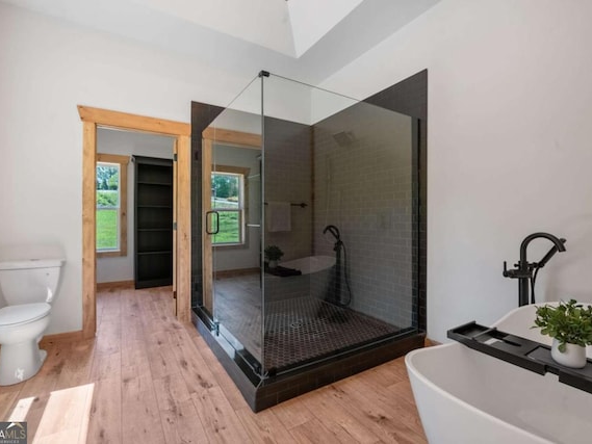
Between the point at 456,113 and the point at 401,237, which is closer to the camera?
the point at 456,113

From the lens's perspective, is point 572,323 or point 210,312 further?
point 210,312

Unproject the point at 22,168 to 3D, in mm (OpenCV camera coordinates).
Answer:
(-2229, -432, 2349)

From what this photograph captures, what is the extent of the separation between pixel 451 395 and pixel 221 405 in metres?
1.41

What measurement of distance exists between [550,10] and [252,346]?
2811 millimetres

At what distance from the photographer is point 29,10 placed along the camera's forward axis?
7.74ft

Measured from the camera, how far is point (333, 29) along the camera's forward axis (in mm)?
2546

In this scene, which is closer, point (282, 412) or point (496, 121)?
point (282, 412)

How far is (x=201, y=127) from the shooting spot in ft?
10.1

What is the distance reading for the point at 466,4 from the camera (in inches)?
83.0

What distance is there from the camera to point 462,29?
214 cm

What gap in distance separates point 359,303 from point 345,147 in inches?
63.3

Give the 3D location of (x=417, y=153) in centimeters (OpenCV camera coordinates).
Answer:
(103, -58, 248)

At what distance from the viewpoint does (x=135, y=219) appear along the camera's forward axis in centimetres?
436

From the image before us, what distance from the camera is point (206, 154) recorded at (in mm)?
3062

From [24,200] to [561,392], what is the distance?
357 cm

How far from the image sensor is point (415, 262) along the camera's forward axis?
250 centimetres

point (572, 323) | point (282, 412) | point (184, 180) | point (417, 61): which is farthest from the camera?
point (184, 180)

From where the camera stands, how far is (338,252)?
121 inches

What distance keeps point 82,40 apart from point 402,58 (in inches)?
111

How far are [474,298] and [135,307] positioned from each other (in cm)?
353

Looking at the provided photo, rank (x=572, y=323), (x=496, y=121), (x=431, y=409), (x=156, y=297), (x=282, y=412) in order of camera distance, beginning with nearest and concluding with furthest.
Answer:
(x=431, y=409)
(x=572, y=323)
(x=282, y=412)
(x=496, y=121)
(x=156, y=297)

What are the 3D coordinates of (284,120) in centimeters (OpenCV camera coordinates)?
(-13, -116, 331)
